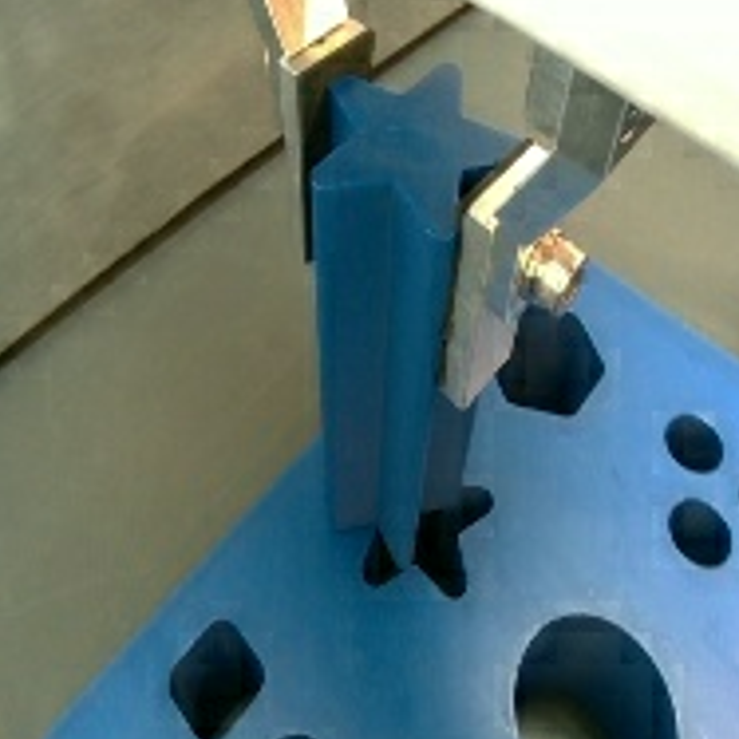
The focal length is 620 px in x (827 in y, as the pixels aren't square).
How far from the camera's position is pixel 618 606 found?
18.1 centimetres

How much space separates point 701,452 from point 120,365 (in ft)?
0.831

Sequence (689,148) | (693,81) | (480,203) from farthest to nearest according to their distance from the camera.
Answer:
1. (689,148)
2. (480,203)
3. (693,81)

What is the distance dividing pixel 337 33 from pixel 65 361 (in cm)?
22.4

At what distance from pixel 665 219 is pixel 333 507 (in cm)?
25.3

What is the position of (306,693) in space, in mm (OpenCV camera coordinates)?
(-18, 68, 170)

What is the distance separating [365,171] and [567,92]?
0.040m

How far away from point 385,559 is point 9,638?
0.151 m

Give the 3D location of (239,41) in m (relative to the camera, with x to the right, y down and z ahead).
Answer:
(-0.076, -0.144, 0.368)

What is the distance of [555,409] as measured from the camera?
0.880ft

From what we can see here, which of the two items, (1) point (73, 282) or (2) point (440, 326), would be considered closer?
(2) point (440, 326)

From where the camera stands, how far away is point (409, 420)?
145 millimetres

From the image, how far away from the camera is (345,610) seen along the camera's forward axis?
182mm

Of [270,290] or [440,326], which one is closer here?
[440,326]

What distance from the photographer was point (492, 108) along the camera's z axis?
400 mm

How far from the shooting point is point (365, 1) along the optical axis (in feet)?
1.358

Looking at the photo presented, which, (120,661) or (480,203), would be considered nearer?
(480,203)

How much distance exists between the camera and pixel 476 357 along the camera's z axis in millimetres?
123

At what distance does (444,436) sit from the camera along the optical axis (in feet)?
0.537

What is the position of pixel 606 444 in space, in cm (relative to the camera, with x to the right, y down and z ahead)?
(8.0, 1.9, 21.0)

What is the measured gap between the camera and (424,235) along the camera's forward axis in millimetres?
115

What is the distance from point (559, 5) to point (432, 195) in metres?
0.043

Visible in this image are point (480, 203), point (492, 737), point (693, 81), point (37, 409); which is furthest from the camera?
point (37, 409)
